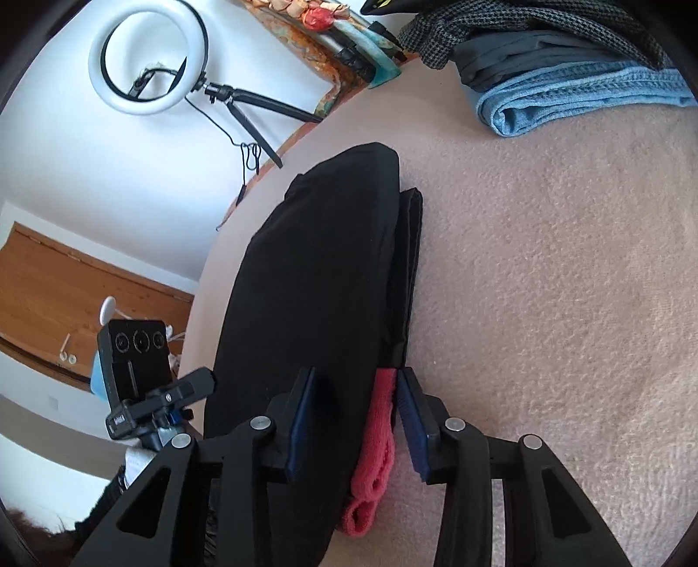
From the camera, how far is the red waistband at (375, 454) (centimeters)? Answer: 10.0 centimeters.
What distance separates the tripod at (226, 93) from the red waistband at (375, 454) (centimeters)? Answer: 48.9 centimeters.
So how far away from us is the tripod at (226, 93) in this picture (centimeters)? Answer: 30.0 centimeters.
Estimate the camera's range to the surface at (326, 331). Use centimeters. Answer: 13.1 centimeters.
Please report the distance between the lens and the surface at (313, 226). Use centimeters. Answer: 16.5 centimeters.
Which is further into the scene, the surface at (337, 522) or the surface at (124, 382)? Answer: The surface at (124, 382).
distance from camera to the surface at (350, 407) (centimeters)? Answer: 10.7 centimeters.
